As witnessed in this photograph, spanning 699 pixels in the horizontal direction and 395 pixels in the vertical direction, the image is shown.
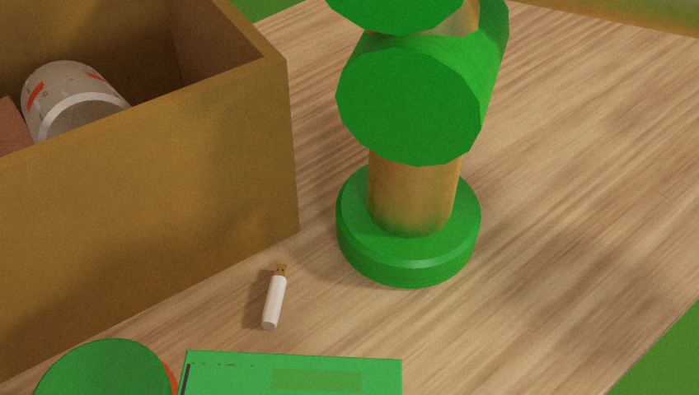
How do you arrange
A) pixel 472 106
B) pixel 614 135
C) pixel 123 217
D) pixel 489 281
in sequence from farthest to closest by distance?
pixel 614 135
pixel 489 281
pixel 123 217
pixel 472 106

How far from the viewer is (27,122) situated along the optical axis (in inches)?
17.39

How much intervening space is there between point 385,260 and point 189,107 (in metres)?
0.177

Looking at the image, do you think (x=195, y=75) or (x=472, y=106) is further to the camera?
(x=195, y=75)

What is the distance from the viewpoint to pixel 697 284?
1.596ft

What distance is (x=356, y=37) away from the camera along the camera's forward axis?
0.686 meters

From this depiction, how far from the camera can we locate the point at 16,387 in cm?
42.7

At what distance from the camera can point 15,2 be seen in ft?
1.514

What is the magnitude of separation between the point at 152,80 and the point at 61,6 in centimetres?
10.6

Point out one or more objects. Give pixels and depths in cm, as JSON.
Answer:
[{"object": "plug", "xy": [274, 298], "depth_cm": 45.9}]

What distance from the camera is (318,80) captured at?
2.095 ft

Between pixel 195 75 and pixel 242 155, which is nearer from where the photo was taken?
pixel 242 155

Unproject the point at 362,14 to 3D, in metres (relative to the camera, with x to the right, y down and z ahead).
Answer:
(0.006, -0.092, 0.321)

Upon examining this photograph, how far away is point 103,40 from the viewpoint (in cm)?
52.0

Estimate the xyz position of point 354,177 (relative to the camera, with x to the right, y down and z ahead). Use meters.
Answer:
(0.004, -0.016, 0.507)

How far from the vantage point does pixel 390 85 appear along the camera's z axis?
34.9 cm

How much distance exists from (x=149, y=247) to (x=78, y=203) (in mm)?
69

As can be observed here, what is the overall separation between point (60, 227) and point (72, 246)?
19 mm
